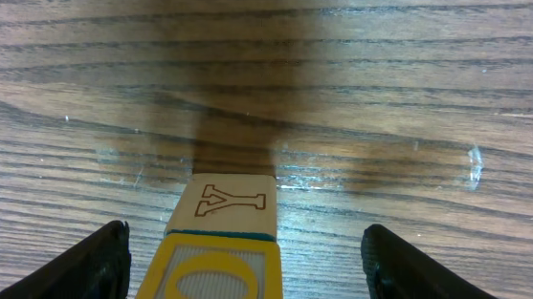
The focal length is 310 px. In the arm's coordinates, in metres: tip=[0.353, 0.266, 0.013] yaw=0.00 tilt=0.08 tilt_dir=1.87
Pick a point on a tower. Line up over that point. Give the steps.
Tower: at (223, 242)
Spot straight below the gripper: (255, 204)
Error right in the picture ≈ -0.007 m
Error up in the picture ≈ 0.011 m (as if seen from straight overhead; perspective puts the point's pixel below the landing spot)
Picture right, in the arm's axes = (cos(yaw), sin(yaw)) = (cos(0.00), sin(0.00)) = (1.000, 0.000)
Picture up, in the arm's axes = (-sin(yaw), cos(yaw)) = (0.000, 1.000)
Move = error right × picture right + error up × picture up = -0.007 × (1.000, 0.000) + 0.011 × (0.000, 1.000) = (-0.007, 0.011) m
Target = tip + move = (0.353, 0.266) + (-0.007, 0.011) = (0.346, 0.277) m
Distance to move = √((-0.007)² + 0.011²) = 0.013 m
Already lined up (within 0.02 m)? 0.013 < 0.02, so yes
